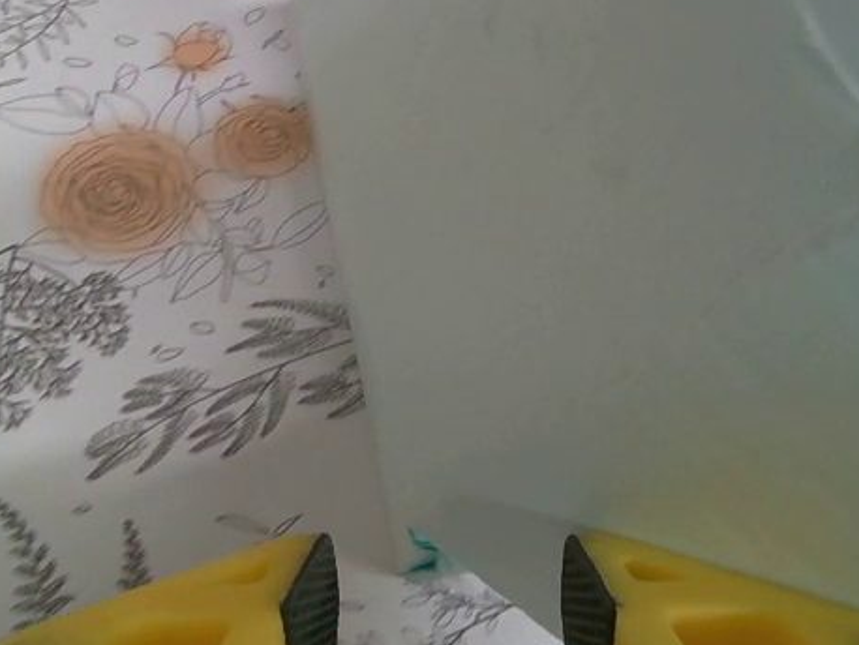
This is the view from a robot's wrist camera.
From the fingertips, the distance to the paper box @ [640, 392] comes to 3.4 cm.
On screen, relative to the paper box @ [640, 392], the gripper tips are lower.
